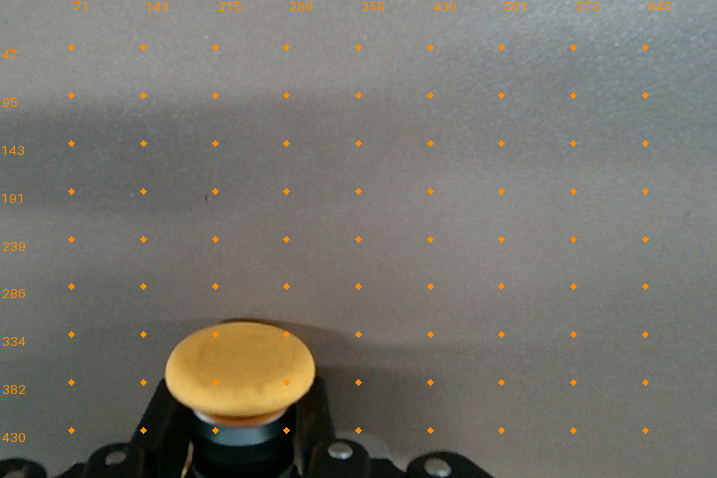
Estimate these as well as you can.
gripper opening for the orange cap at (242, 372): 38 mm
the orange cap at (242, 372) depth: 135 mm
